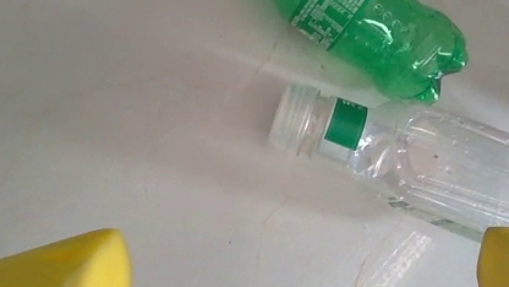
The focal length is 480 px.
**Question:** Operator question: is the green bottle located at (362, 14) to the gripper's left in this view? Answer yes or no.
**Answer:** no

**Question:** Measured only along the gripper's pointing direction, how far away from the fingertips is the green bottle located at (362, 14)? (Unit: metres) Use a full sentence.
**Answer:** For the fingertips to be even with the green bottle located at (362, 14), the arm must advance 0.189 metres.

